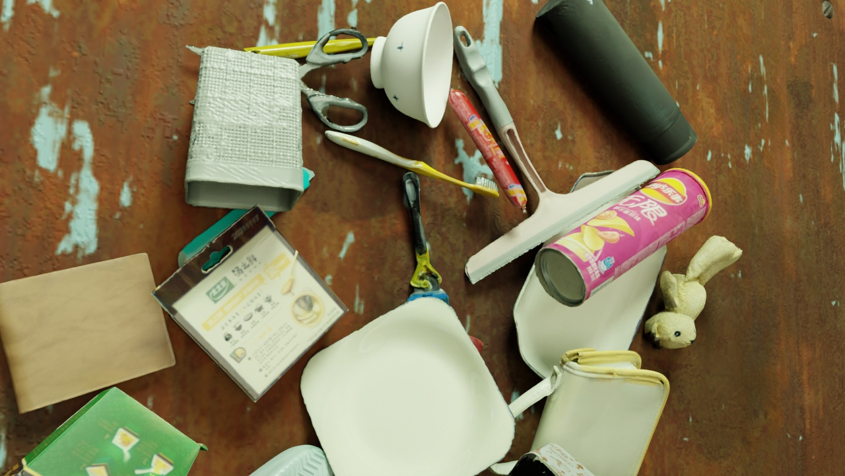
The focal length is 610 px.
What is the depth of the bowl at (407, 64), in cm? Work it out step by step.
Edges: (440, 1), (431, 127)
Actual size parallel to the image plane ≈ 12.5 cm
Size in the image = sqrt((440 - 431)^2 + (127 - 1)^2) = 126 px
Depth = focal length * actual size / size in the image = 610 * 12.5 / 126 = 60.5 cm
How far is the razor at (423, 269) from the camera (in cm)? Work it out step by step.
Edges: (413, 172), (419, 298)
Actual size parallel to the image plane ≈ 12.8 cm
Size in the image = sqrt((419 - 413)^2 + (298 - 172)^2) = 126 px
Depth = focal length * actual size / size in the image = 610 * 12.8 / 126 = 62.0 cm
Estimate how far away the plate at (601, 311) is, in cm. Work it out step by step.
Edges: (513, 309), (646, 309)
Actual size parallel to the image plane ≈ 15.4 cm
Size in the image = 646 - 513 = 133 px
Depth = focal length * actual size / size in the image = 610 * 15.4 / 133 = 70.6 cm
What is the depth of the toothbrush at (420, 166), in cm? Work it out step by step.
Edges: (326, 135), (498, 190)
Actual size parallel to the image plane ≈ 18.3 cm
Size in the image = sqrt((498 - 326)^2 + (190 - 135)^2) = 181 px
Depth = focal length * actual size / size in the image = 610 * 18.3 / 181 = 61.7 cm
